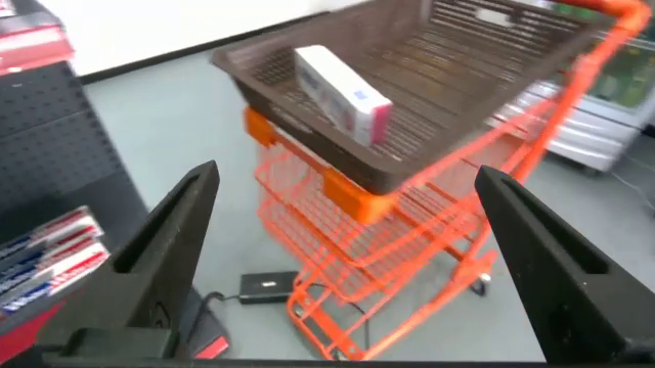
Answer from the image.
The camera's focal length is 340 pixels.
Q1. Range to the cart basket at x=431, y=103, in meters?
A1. ~0.479 meters

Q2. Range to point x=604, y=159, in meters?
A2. ~1.534 meters

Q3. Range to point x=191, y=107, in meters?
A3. ~2.066 meters

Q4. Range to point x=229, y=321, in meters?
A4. ~1.091 meters

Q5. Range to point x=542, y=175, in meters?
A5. ~1.565 meters

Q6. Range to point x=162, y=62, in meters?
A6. ~2.432 meters

